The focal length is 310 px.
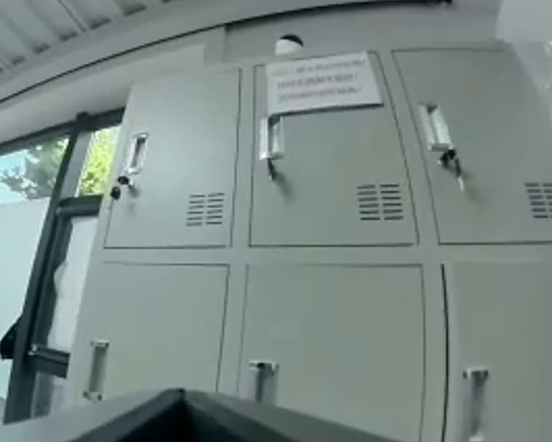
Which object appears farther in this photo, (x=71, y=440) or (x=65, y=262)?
(x=65, y=262)

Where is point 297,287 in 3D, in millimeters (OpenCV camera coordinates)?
(34, 99, 475)

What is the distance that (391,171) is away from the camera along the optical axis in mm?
533

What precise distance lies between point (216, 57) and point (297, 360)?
53.04 inches

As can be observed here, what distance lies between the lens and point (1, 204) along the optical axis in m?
1.645

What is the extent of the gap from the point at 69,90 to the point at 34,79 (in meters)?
0.314

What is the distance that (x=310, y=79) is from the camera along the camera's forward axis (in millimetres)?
632

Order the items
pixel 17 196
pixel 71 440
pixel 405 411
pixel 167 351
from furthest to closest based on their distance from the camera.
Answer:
pixel 17 196
pixel 167 351
pixel 405 411
pixel 71 440

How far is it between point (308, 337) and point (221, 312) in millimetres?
137

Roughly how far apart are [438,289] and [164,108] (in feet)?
2.088

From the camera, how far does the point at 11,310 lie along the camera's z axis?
4.293 feet

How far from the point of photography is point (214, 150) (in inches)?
23.48

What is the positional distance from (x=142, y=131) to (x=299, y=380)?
58.9cm

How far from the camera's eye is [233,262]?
503mm

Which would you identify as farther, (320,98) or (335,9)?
(335,9)

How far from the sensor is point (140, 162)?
2.014 ft

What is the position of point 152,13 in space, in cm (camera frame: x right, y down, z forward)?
(-59.5, -113.0, 143.8)

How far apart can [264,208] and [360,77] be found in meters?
0.335

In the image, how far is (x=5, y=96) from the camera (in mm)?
1583

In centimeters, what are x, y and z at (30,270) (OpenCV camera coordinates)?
(-135.6, 27.0, 139.3)

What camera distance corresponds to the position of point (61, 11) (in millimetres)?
1336

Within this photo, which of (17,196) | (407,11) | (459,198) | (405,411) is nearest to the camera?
(405,411)
